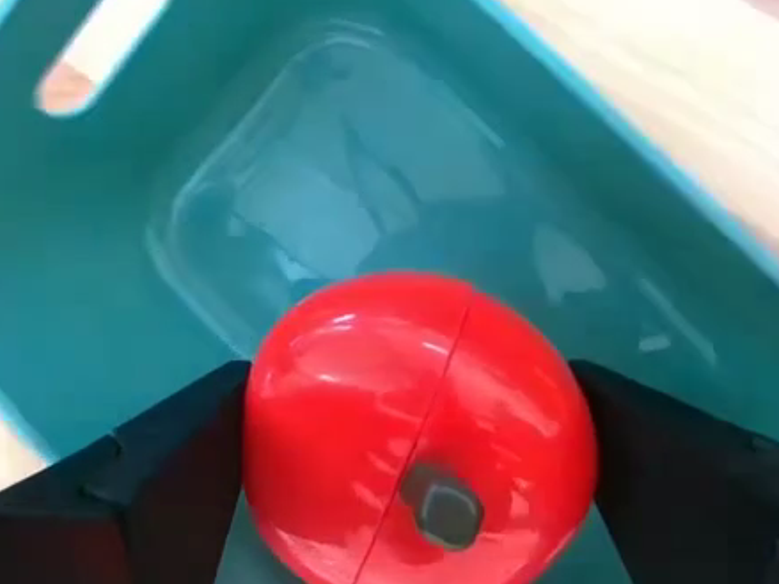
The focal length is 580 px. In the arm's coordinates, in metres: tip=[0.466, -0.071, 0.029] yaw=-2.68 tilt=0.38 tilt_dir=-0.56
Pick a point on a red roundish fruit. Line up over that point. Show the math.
Red roundish fruit: at (410, 437)
Where the gripper would land: (416, 392)
Error right in the picture ~ 0.004 m
Error up in the picture ~ 0.000 m
Picture right, in the arm's axes = (cos(yaw), sin(yaw)) = (cos(-2.68), sin(-2.68)) = (-0.895, -0.445)
Picture up, in the arm's axes = (-sin(yaw), cos(yaw)) = (0.445, -0.895)
Move = error right * picture right + error up * picture up = 0.004 * (-0.895, -0.445) + 0.000 * (0.445, -0.895) = (-0.004, -0.002) m
New position = tip + move = (0.466, -0.071) + (-0.004, -0.002) = (0.462, -0.073) m
Distance to move = sqrt((-0.004)**2 + (-0.002)**2) = 0.004 m
Already lined up (within 0.02 m)? 0.004 < 0.02, so yes
